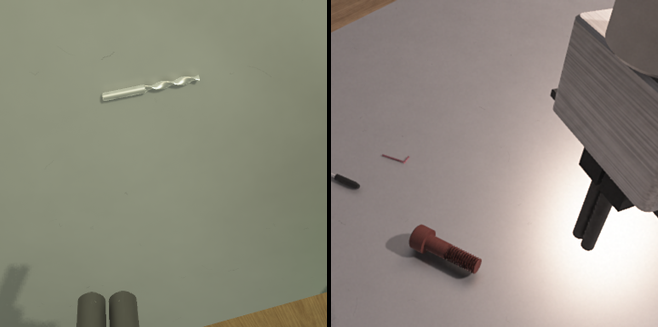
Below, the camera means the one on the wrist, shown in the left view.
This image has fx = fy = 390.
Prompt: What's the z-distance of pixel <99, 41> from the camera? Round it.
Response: 29 cm

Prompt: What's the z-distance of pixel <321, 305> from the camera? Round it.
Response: 204 cm

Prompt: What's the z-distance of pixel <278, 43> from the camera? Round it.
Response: 31 cm

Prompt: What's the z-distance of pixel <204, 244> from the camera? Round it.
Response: 45 cm

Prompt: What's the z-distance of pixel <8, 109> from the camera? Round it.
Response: 32 cm

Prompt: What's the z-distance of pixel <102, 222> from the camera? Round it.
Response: 41 cm

